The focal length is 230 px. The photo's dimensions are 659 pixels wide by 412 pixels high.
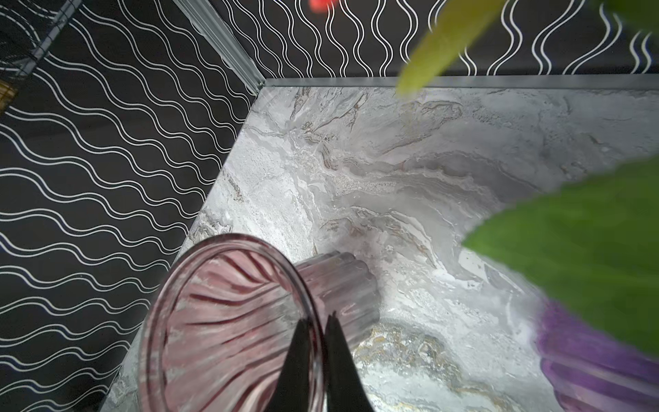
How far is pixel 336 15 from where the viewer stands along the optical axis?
0.379 m

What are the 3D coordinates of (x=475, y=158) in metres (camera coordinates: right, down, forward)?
(0.200, -0.053, 0.295)

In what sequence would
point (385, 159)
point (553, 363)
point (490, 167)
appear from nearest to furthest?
1. point (553, 363)
2. point (490, 167)
3. point (385, 159)

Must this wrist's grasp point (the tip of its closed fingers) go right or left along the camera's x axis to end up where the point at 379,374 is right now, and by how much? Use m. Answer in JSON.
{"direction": "right", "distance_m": 0.065}

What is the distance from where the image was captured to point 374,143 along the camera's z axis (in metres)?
0.365

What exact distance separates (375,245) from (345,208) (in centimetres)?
6.9

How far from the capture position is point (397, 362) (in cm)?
25.3

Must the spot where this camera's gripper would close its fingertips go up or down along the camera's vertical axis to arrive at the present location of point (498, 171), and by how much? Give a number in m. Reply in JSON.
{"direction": "up", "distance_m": 0.085}

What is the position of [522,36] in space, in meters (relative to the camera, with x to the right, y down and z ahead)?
(0.260, -0.198, 0.295)

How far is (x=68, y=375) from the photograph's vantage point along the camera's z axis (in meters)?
0.407

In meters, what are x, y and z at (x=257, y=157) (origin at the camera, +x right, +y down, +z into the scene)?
(-0.127, -0.084, 0.466)

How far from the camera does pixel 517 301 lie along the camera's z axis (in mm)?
230

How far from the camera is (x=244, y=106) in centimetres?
60.6

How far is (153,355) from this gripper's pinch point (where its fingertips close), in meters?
0.083

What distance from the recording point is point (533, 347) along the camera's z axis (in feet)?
0.704

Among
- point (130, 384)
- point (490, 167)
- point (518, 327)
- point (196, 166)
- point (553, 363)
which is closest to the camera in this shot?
point (553, 363)

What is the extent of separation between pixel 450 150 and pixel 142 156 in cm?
52.4

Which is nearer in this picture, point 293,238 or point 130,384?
point 293,238

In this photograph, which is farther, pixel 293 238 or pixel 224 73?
pixel 224 73

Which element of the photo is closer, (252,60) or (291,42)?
(291,42)

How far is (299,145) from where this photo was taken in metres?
0.428

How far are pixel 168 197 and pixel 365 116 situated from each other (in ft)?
1.407

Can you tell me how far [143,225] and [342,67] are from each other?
1.613 feet

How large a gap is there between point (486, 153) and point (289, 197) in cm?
28.8

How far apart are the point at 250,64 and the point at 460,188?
0.528 m

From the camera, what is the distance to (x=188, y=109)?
488 mm

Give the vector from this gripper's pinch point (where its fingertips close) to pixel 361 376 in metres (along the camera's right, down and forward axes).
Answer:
(0.046, 0.134, 0.166)
